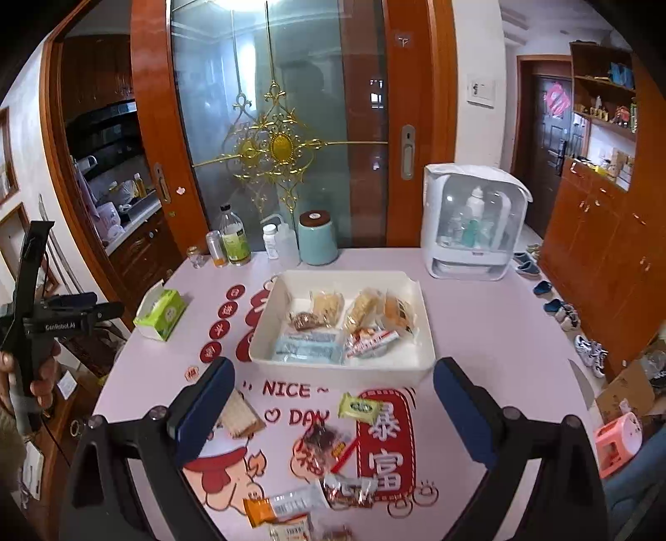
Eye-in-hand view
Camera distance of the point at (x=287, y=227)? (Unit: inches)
26.7 inches.
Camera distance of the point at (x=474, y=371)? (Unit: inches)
17.1 inches.
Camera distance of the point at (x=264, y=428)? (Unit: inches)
15.1 inches.
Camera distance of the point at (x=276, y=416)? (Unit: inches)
15.9 inches.
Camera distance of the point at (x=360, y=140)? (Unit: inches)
24.3 inches.
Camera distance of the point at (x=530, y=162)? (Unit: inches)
85.6 inches.
